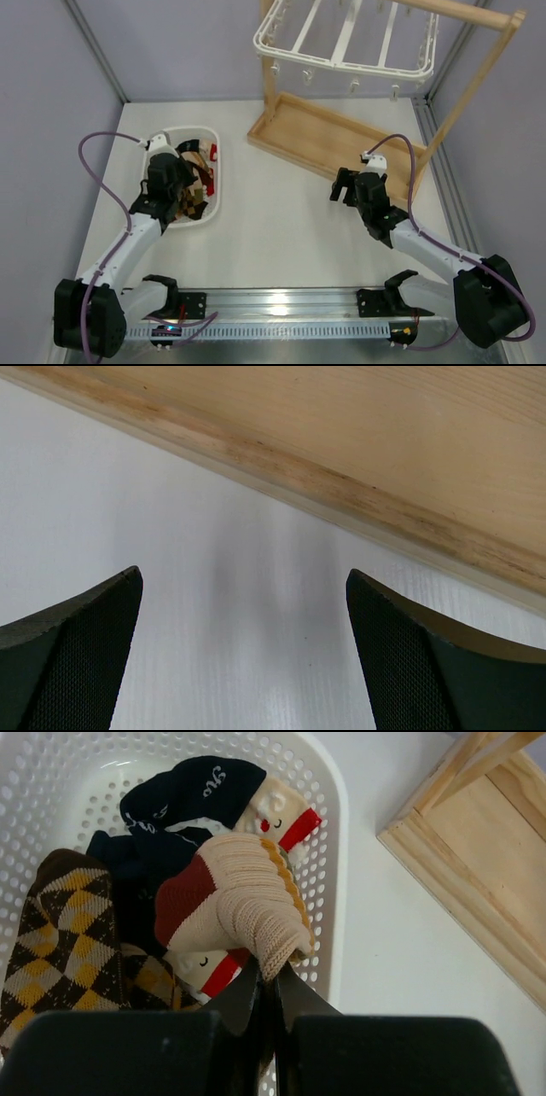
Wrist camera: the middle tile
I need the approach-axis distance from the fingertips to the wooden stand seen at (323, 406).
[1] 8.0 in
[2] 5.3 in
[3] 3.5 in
[2]
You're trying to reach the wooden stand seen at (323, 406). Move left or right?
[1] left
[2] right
[2]
